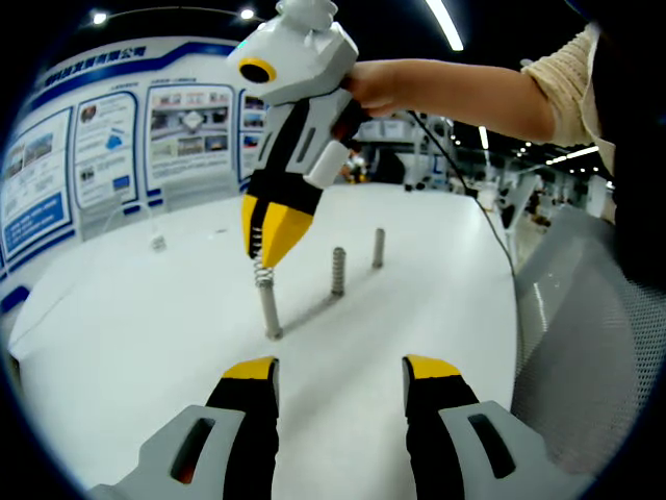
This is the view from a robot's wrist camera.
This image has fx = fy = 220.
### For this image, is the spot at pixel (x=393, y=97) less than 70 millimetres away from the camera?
no

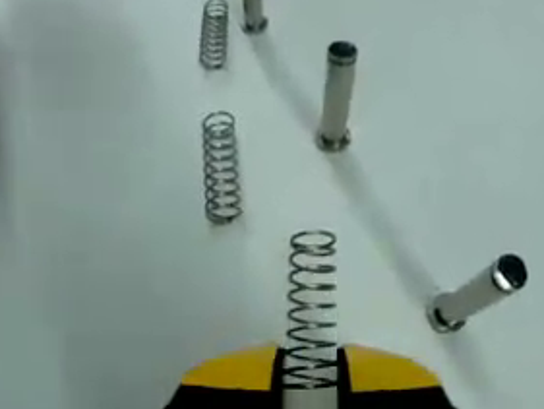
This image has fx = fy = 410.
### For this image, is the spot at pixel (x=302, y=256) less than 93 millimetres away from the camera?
no

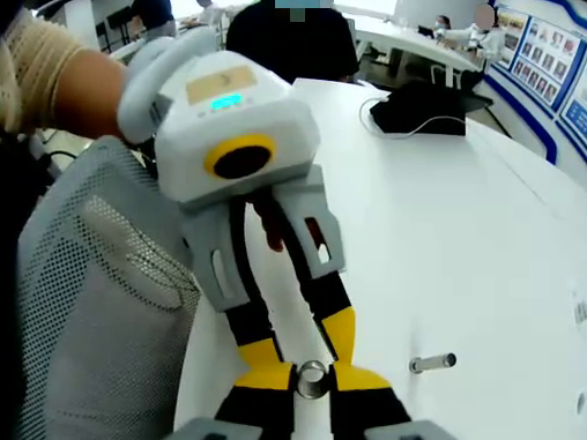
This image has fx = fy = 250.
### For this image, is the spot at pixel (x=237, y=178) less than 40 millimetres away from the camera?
no

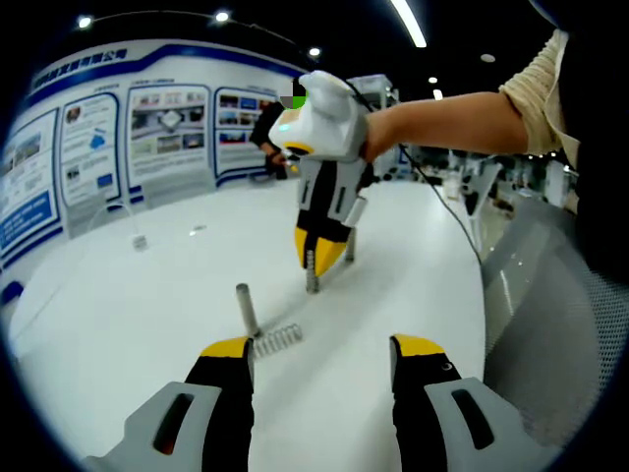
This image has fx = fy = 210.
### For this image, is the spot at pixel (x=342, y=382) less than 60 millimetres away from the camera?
no

